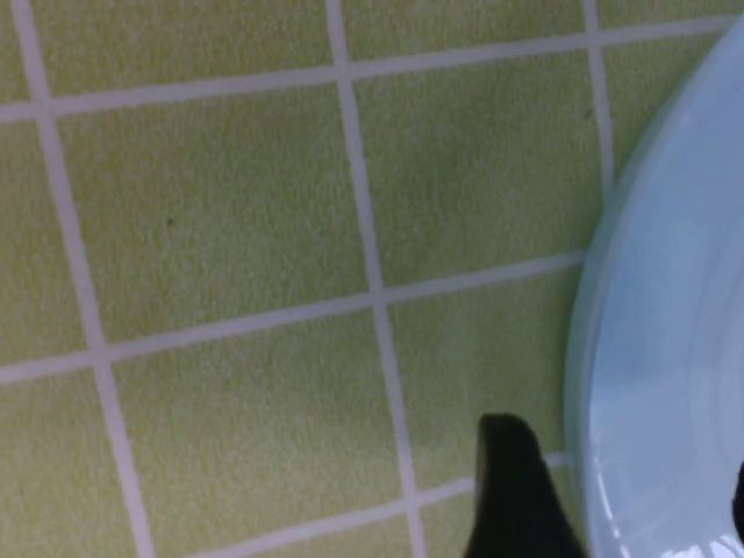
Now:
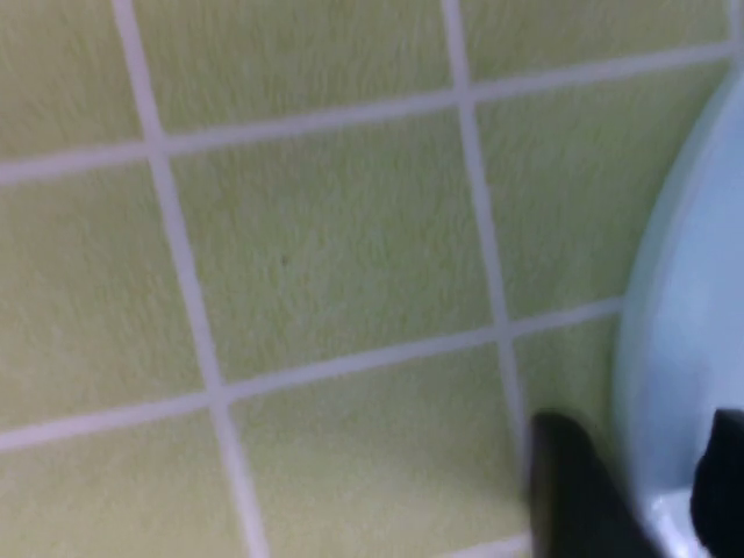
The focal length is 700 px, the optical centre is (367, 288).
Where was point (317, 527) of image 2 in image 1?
[199, 485]
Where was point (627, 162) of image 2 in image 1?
[494, 143]
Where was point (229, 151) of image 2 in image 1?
[113, 115]
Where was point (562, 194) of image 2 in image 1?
[434, 170]
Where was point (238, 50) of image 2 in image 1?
[124, 19]
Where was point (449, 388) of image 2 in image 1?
[329, 350]
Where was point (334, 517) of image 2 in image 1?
[216, 476]
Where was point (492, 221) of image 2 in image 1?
[369, 192]
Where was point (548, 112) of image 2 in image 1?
[420, 93]
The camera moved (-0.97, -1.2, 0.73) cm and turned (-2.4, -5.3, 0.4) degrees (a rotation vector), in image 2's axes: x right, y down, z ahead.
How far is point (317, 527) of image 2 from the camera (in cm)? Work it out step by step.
Same point in image 1: (199, 485)
Lens distortion: small
With the camera's turn undone = (199, 485) rotated by (2.4, 5.3, -0.4) degrees = (269, 451)
Shift in y = 451 - 527 = -76 px
Pixels from centre = 451 - 288 = 163 px
Depth = (focal length * move down - pixels from centre * move ahead) / shift = (700 * (-1.2) - 163 * 0.73) / (-76) = (-840 - 118.99) / (-76) = -958.99 / (-76) = 12.6 cm
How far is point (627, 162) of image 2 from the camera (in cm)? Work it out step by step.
Same point in image 1: (494, 143)
Lens distortion: small
With the camera's turn undone = (494, 143) rotated by (2.4, 5.3, -0.4) degrees = (563, 107)
Shift in x = 563 - 627 = -64 px
Pixels from centre = 563 - 367 = 196 px
Depth = (focal length * move right - pixels from centre * move ahead) / shift = (700 * (-0.97) - 196 * 0.73) / (-64) = (-679 - 143.08) / (-64) = -822.08 / (-64) = 12.8 cm
